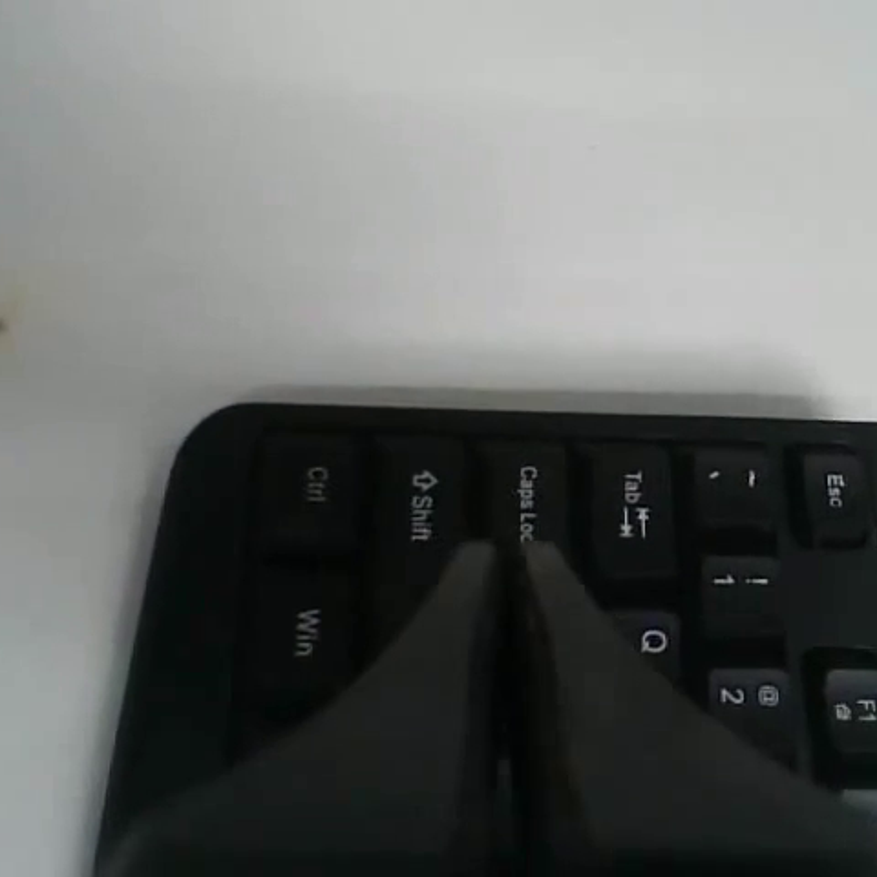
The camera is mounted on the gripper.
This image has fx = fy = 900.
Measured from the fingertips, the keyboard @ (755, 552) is 62 mm away.
